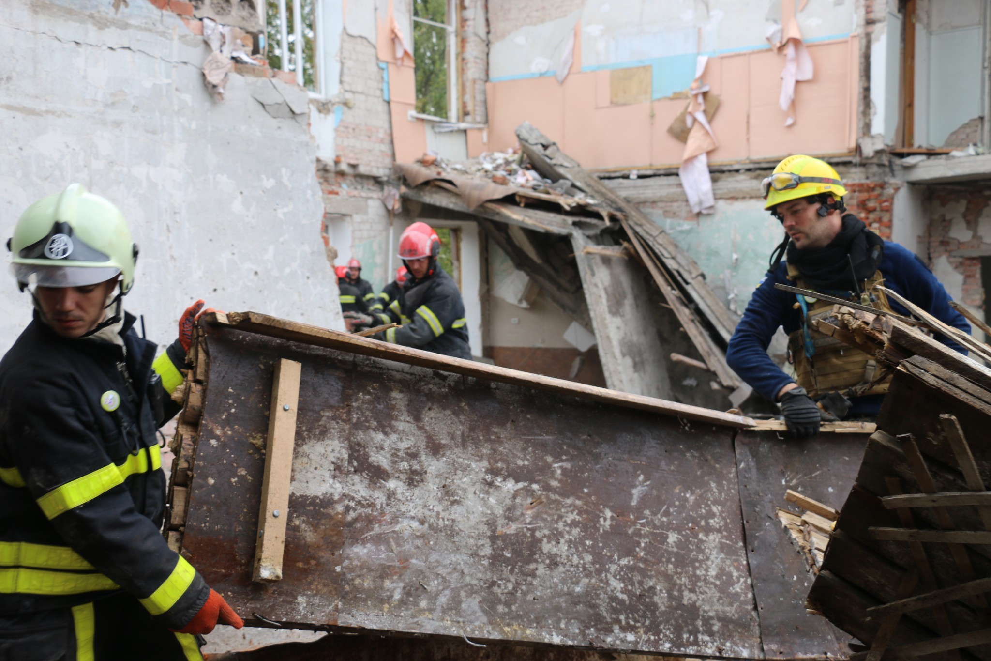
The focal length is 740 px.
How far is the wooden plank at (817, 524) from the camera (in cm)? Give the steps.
Endpoints: (802, 515), (832, 530)
Real size ≈ 12.0 cm
Size in the image = √((832 - 802)² + (530 - 515)²) = 34 px
Distance from the camera = focal length · real size / size in the image = 740 · 12.0 / 34 = 261.2 cm
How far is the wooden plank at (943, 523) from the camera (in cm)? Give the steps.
Endpoints: (904, 434), (985, 612)
Real size ≈ 42.4 cm
Size in the image = √((985 - 904)² + (612 - 434)²) = 196 px
Distance from the camera = focal length · real size / size in the image = 740 · 42.4 / 196 = 160.1 cm
